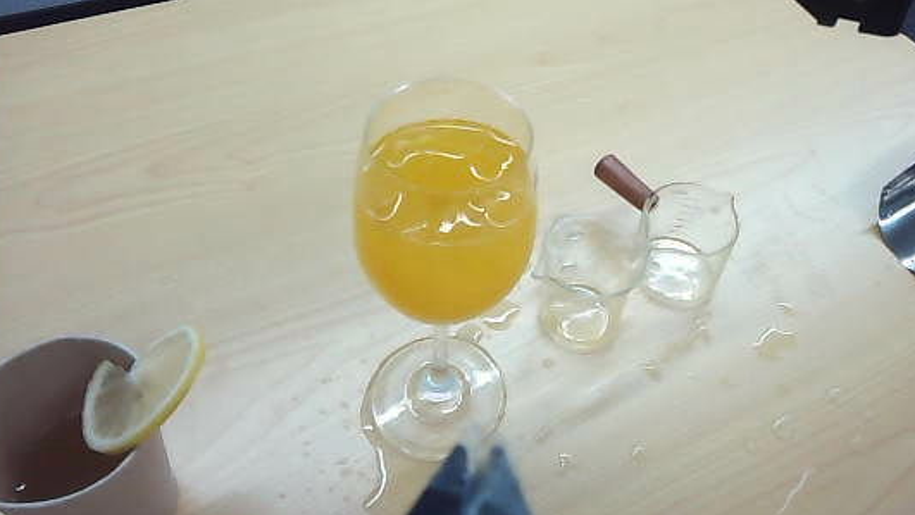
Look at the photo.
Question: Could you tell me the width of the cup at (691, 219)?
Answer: 2.3 inches.

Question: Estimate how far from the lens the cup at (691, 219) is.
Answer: 21.8 inches.

